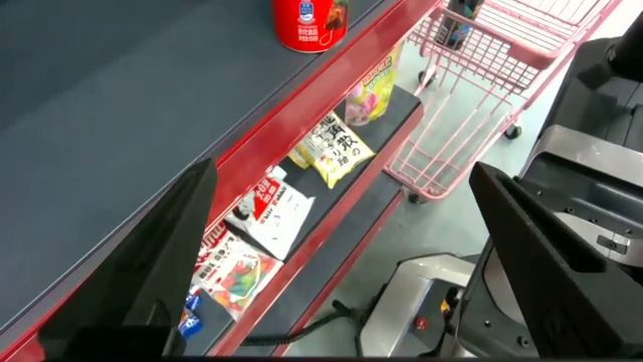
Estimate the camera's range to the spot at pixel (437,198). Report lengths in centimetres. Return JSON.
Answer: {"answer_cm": 111.5}
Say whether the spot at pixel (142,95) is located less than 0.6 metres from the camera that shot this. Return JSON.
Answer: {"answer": true}
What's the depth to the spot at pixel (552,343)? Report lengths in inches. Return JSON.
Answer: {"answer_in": 3.3}
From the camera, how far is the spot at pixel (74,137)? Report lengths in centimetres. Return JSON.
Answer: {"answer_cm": 24.1}
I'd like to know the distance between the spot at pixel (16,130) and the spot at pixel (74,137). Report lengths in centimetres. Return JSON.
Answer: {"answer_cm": 4.6}
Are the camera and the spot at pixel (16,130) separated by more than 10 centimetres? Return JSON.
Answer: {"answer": true}
